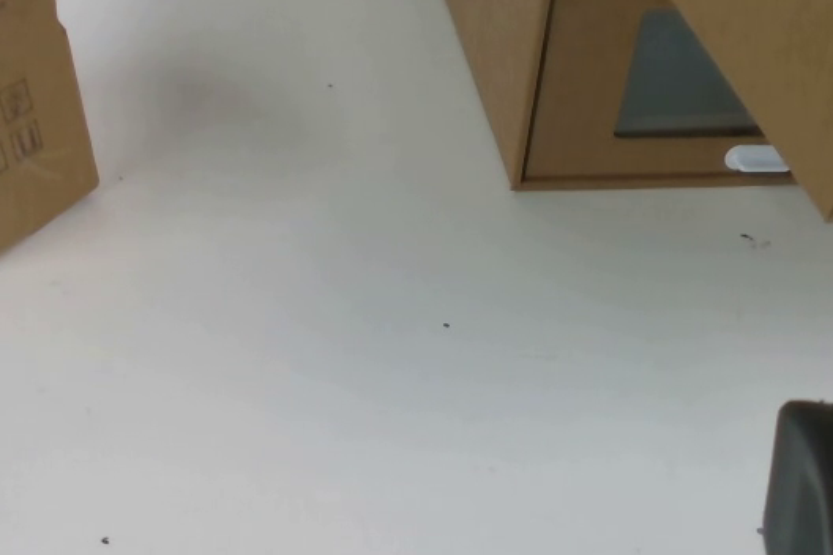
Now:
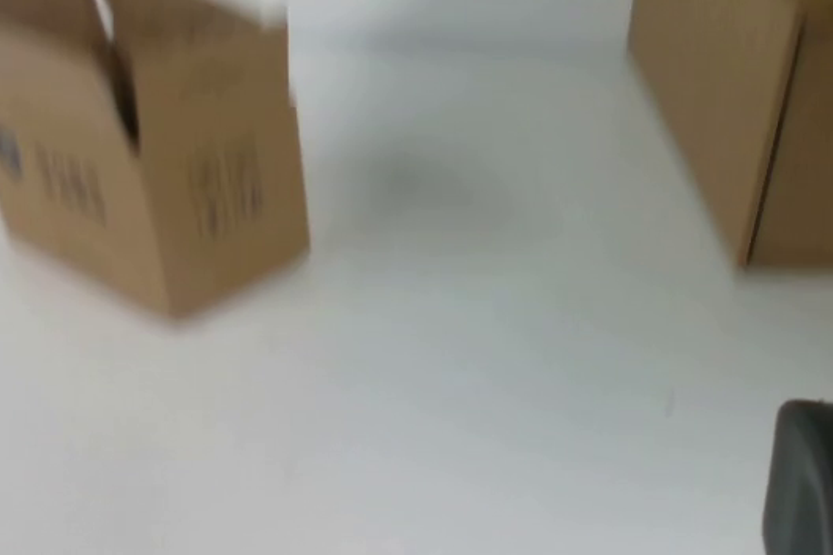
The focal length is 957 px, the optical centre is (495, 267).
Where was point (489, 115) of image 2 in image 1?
[292, 19]
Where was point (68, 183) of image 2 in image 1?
out of view
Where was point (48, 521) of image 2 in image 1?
out of view
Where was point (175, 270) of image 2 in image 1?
out of view
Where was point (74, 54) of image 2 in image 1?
out of view
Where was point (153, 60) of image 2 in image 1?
out of view
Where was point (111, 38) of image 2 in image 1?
out of view
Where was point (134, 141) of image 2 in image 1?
out of view
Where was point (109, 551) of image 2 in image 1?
out of view
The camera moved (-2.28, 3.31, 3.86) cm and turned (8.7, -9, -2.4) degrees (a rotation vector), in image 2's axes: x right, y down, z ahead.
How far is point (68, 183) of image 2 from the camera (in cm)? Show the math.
Same point in image 1: out of view, so can't triangulate
Depth by eye: about 41.1 cm
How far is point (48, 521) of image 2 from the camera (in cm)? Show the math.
Same point in image 1: out of view, so can't triangulate
Depth by eye: about 32.7 cm
